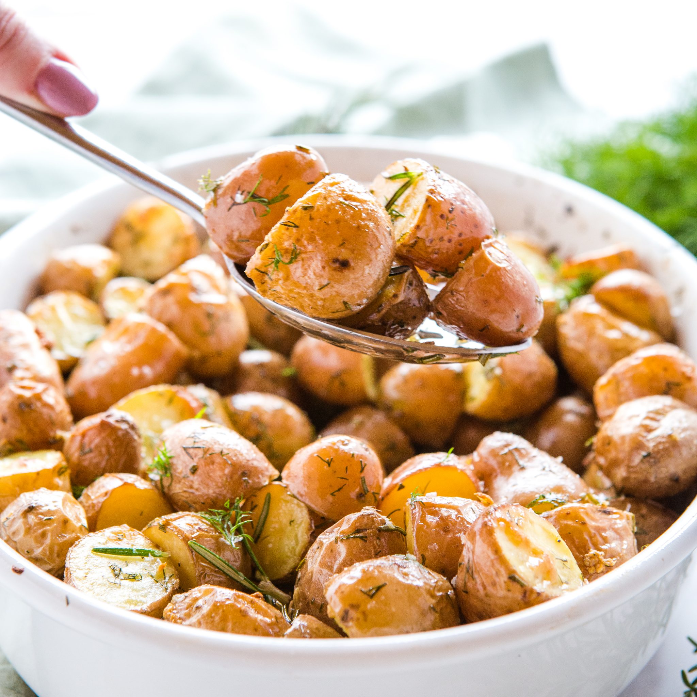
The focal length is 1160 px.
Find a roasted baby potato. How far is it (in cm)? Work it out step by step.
Pixel: (327, 251)
Edges: (272, 300), (378, 204)
Apparent size = √((378 - 272)² + (300 - 204)²) = 143 px
Physical size ≈ 3.7 cm
Distance from the camera = focal length × physical size / apparent size = 1160 × 3.7 / 143 = 30.0 cm
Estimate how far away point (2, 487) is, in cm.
31.9
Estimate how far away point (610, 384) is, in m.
0.361
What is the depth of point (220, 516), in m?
0.311
